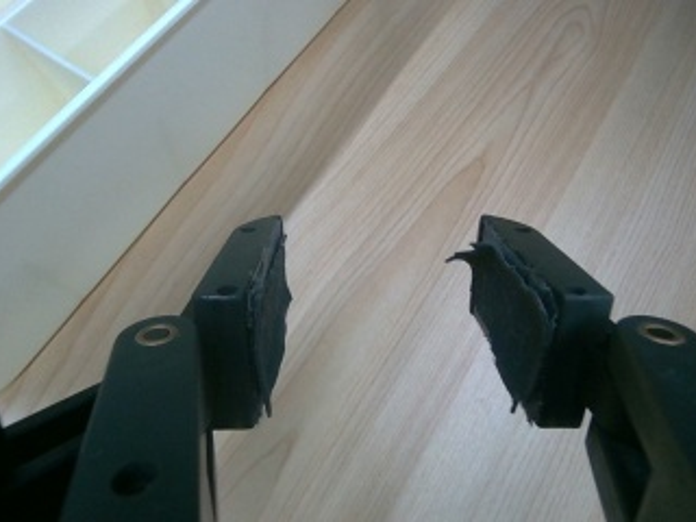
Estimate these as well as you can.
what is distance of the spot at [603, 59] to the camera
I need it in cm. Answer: That's 24.0 cm.
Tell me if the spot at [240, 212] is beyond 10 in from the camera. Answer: no
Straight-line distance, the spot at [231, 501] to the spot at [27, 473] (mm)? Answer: Roughly 113 mm in a straight line.
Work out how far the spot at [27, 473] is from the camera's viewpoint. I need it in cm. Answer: Somewhere near 5.7 cm.
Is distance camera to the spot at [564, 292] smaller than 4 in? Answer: yes
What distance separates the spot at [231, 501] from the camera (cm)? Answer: It's 15.7 cm away.
